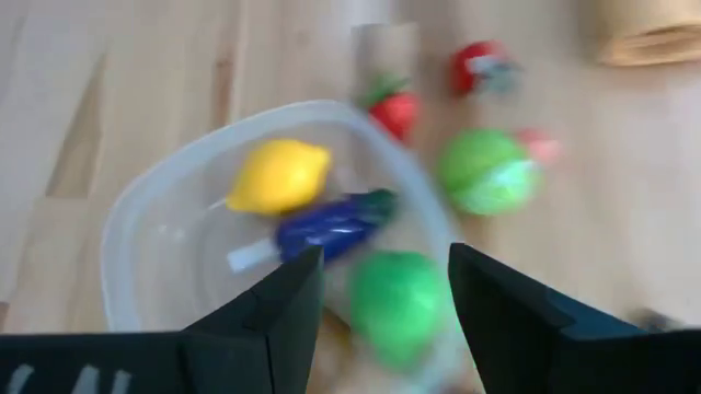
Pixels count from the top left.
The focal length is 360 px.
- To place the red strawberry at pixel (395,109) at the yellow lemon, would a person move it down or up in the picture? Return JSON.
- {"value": "down"}
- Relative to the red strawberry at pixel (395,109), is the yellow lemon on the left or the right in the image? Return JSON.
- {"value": "left"}
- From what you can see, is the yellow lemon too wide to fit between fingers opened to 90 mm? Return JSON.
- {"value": false}
